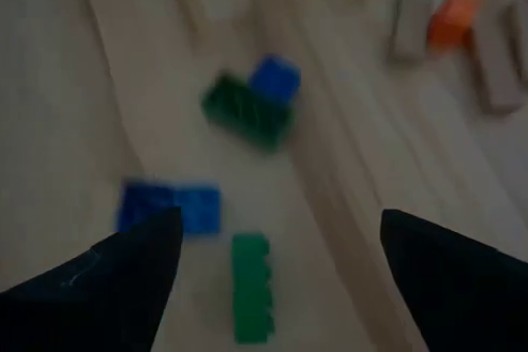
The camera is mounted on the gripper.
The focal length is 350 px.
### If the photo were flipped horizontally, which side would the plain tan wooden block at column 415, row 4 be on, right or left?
left

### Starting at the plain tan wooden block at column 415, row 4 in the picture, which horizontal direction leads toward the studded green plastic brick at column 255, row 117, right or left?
left

